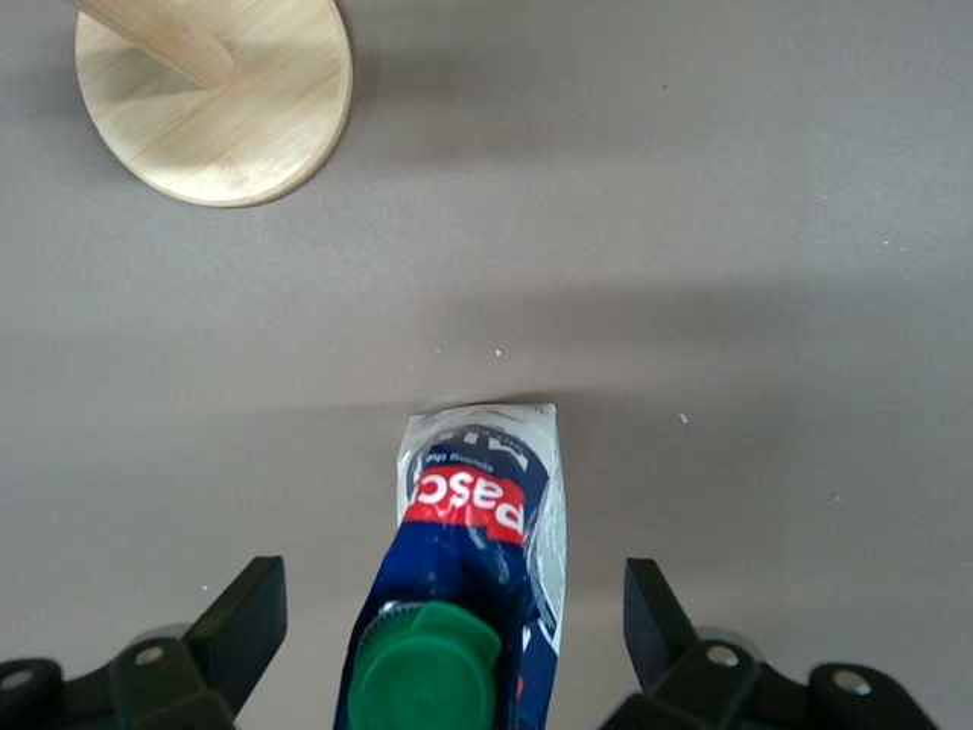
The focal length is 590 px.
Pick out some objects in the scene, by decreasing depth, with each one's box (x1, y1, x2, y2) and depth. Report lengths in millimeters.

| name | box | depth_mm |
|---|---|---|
| wooden paper towel holder | [70, 0, 351, 207] | 270 |
| blue milk carton | [333, 405, 567, 730] | 120 |

